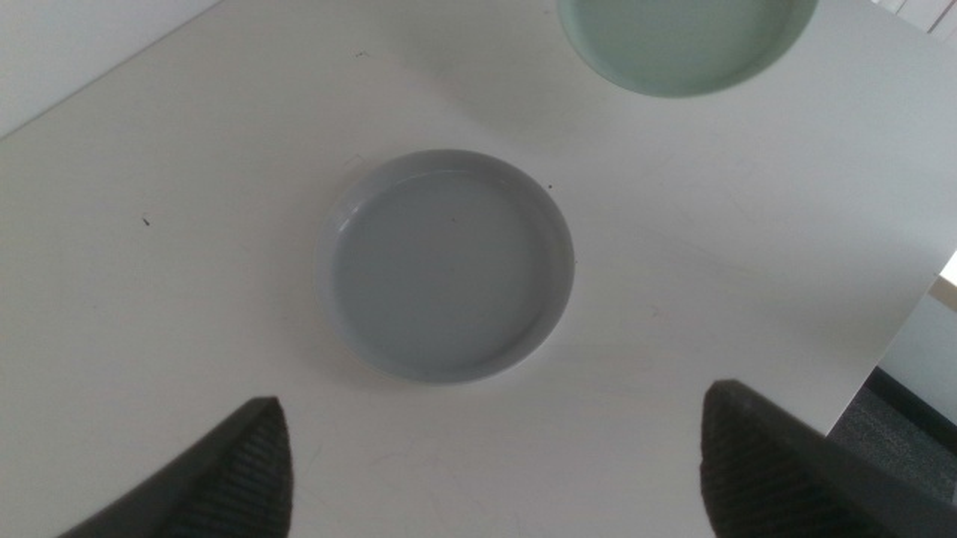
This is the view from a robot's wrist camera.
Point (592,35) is 0.10 meters above the table.
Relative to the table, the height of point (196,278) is 0.00 meters.
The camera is 0.45 meters above the table.
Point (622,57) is 0.10 meters above the table.
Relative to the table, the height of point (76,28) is 0.06 meters.
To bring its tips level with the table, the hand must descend 0.33 meters.
